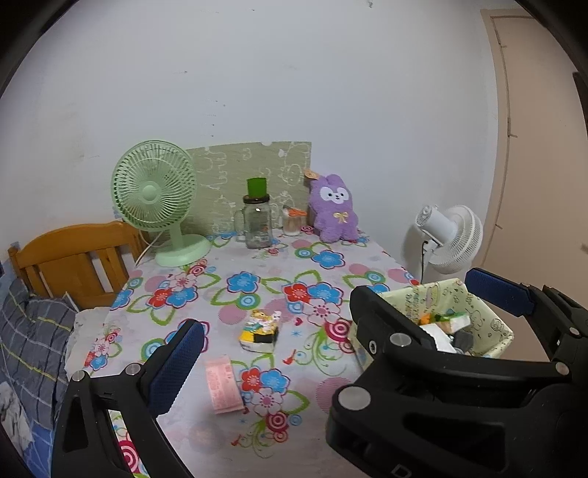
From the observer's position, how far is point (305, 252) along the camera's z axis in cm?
60.0

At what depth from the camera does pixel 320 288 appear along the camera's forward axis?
0.462 meters

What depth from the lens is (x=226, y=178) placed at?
0.639 meters

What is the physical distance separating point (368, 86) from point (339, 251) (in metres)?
0.573

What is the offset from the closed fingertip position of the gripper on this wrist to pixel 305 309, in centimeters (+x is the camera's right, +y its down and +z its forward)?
(1.7, 6.0, 27.5)

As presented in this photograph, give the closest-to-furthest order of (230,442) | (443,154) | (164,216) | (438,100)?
(230,442) → (164,216) → (438,100) → (443,154)

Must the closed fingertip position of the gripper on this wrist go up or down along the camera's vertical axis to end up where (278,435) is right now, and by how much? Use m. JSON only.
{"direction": "down", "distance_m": 0.175}

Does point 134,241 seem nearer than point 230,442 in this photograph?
No

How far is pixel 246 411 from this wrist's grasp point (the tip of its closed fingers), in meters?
0.199

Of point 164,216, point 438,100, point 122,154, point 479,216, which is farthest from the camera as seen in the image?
point 479,216

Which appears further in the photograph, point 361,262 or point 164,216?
point 361,262

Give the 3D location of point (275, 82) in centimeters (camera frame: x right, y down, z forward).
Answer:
(-6.1, -51.8, 52.4)

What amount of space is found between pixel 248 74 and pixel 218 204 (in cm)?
42.3

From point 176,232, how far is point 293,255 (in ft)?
1.077

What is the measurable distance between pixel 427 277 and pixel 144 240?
4.311 ft

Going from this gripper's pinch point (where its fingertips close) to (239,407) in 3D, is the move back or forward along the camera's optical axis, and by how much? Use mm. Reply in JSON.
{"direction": "forward", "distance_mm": 100}

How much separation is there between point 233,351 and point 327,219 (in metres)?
0.445

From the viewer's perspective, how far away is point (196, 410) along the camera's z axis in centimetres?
22.3

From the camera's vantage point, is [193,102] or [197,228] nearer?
[193,102]

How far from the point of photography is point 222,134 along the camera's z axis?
1.872 ft

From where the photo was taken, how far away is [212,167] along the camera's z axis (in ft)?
2.007

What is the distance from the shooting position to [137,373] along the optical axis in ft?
0.207

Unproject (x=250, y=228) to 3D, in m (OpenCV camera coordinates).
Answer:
(-0.121, -0.075, 0.587)

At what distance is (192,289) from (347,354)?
341mm

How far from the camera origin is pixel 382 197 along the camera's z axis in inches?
31.08

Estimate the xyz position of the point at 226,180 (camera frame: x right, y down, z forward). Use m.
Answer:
(-0.214, -0.234, 0.642)

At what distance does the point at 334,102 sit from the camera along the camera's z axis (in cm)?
58.8
